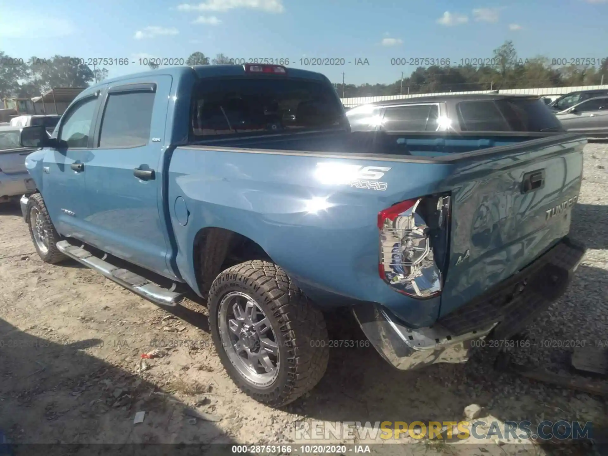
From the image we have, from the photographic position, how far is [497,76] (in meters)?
33.4

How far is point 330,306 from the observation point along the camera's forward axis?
95.3 inches

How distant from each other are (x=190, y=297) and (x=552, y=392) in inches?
111

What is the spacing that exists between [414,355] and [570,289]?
107 inches

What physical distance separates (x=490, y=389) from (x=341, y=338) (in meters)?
1.08

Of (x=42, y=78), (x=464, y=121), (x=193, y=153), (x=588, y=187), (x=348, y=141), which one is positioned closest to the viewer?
(x=193, y=153)

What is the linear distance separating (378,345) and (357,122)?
17.5 ft

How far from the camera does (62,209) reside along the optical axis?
457 cm

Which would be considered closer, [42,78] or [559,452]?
[559,452]

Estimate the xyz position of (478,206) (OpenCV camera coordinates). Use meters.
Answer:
(0.81, -0.10, 2.04)

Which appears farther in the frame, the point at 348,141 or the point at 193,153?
the point at 348,141

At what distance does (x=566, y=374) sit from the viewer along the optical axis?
284 cm

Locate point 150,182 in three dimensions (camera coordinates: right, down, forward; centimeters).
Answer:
(-109, -33, 314)

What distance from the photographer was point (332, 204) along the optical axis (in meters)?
2.11

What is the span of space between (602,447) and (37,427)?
10.4 ft

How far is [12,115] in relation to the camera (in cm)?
2650

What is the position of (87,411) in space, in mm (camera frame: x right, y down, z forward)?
(-1365, 1158, 2777)

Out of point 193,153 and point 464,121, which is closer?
point 193,153

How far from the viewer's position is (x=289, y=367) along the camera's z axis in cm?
246

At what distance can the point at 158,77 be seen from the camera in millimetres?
3299

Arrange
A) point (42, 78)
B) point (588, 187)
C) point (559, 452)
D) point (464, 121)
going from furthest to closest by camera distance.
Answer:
point (42, 78) > point (588, 187) > point (464, 121) > point (559, 452)

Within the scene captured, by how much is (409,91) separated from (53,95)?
21.6m

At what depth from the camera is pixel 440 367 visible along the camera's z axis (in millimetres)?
3018
